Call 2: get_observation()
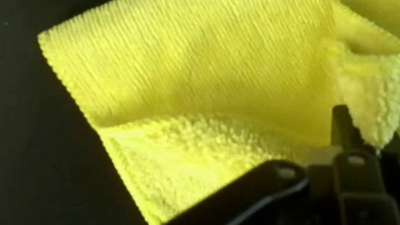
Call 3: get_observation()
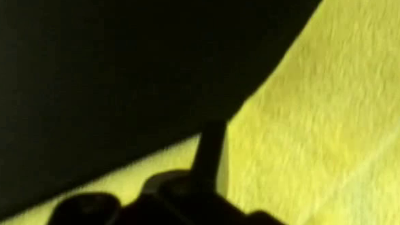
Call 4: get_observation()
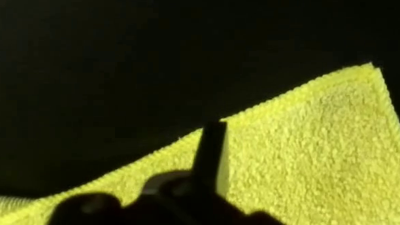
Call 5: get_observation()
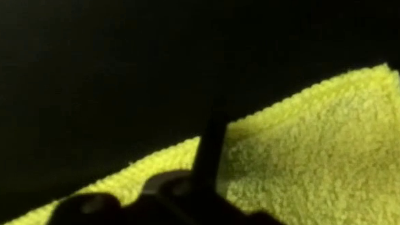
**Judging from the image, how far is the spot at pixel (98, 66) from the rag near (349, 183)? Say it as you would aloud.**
nine centimetres

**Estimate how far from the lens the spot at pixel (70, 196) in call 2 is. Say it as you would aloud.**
twenty-four centimetres

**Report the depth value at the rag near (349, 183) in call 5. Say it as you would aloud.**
sixteen centimetres

